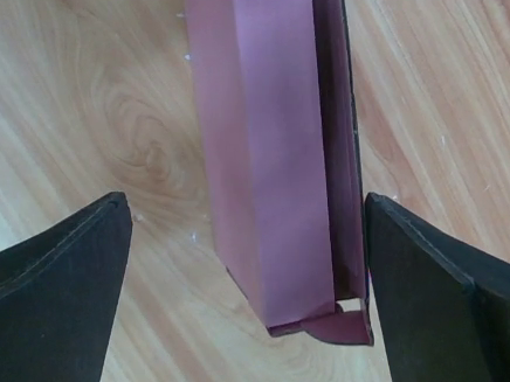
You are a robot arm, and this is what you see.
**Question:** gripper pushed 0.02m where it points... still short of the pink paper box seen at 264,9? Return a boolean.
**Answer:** true

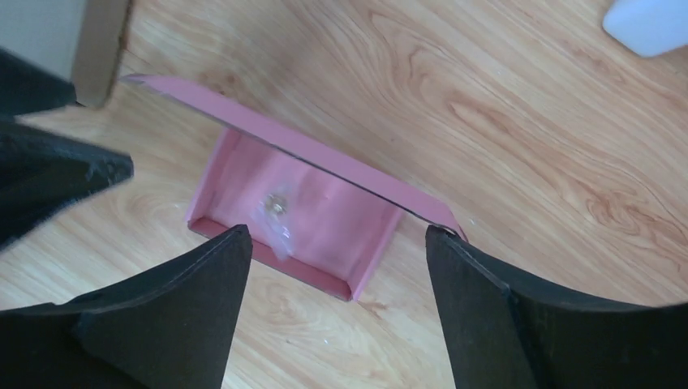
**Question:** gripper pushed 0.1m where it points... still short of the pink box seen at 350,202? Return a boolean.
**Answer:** false

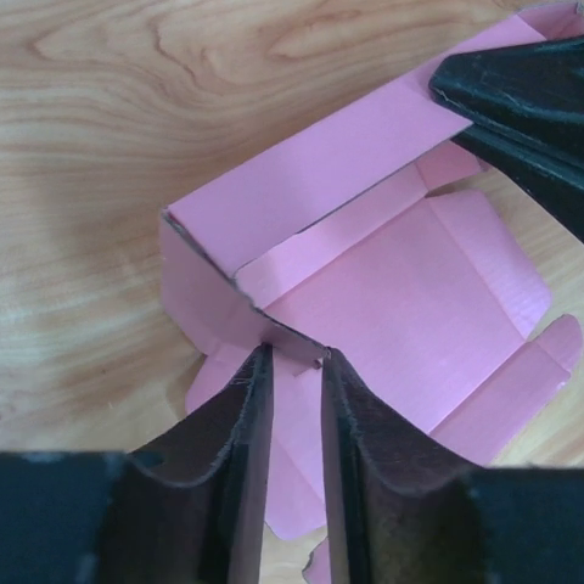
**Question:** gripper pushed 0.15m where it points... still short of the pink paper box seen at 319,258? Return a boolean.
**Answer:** false

